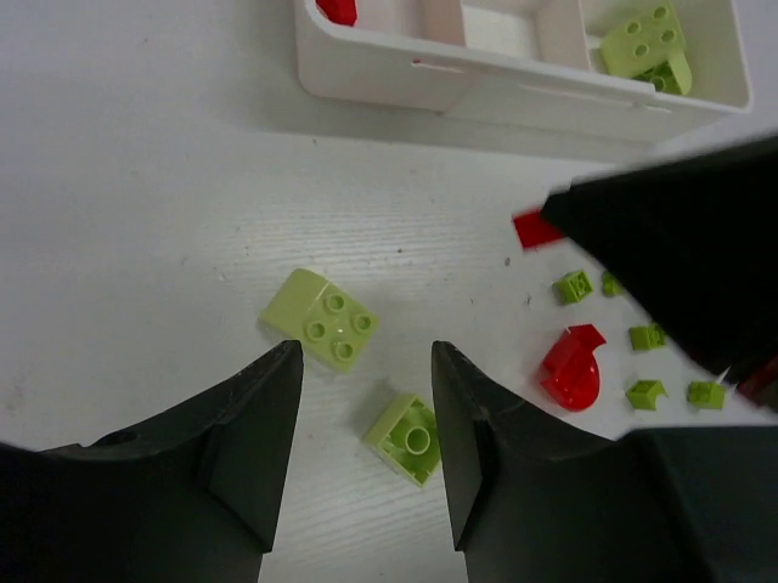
* **sideways move to the red lego at (571, 381):** 109mm to the right.
* **side offset from the jaws to the square green lego at (309, 309):** 32mm to the left.
* **the square green lego at (309, 309) forward distance from tips along the gripper's pointing direction:** 52mm.
